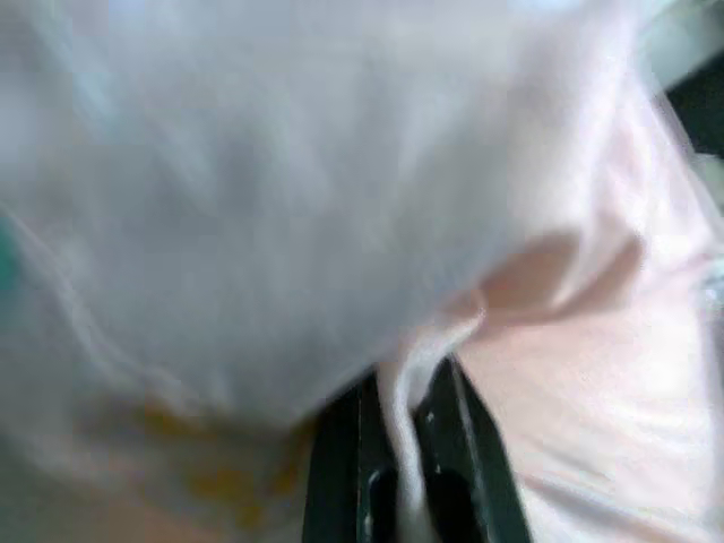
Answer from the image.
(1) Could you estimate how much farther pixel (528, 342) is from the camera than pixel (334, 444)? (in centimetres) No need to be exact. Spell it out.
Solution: three centimetres
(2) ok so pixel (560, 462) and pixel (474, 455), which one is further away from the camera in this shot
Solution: pixel (560, 462)
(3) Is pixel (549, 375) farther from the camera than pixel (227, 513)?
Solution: yes
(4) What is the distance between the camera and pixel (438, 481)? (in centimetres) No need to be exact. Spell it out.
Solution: seven centimetres
